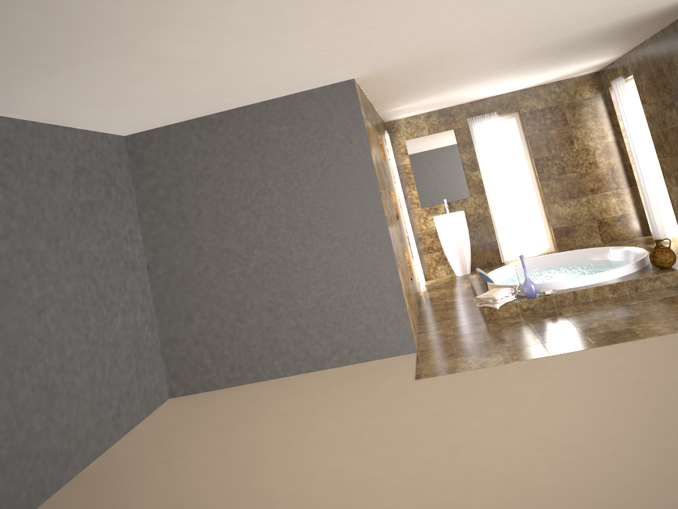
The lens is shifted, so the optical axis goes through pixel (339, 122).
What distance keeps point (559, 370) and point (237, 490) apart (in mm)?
2178

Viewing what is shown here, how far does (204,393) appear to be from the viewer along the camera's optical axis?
17.1ft

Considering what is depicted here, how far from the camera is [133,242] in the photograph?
209 inches

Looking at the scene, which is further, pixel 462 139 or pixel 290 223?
pixel 462 139

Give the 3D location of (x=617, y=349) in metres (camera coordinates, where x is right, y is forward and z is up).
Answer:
(1.94, 3.99, -1.58)

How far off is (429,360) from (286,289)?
1.40 meters

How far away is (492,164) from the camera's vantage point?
28.6 feet

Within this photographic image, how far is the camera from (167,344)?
210 inches

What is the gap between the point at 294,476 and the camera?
3158mm

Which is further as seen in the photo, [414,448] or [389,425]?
[389,425]

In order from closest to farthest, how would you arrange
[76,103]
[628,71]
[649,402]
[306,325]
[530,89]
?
1. [649,402]
2. [76,103]
3. [306,325]
4. [628,71]
5. [530,89]

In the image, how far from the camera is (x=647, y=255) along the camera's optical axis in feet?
19.4

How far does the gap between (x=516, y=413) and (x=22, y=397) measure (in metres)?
3.03

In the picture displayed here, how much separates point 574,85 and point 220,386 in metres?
6.54

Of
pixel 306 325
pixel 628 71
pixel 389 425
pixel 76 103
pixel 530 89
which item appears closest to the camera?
pixel 389 425

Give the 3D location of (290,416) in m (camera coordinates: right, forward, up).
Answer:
(-0.35, 4.11, -2.11)

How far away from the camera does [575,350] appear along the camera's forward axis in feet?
13.6

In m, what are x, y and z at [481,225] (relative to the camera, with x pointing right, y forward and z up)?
(2.16, 8.70, -1.56)

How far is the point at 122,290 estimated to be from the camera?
4.95m

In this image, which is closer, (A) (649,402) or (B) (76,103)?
(A) (649,402)

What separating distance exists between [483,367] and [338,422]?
46.1 inches

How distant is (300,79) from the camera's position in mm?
4916

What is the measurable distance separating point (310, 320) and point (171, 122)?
89.2 inches
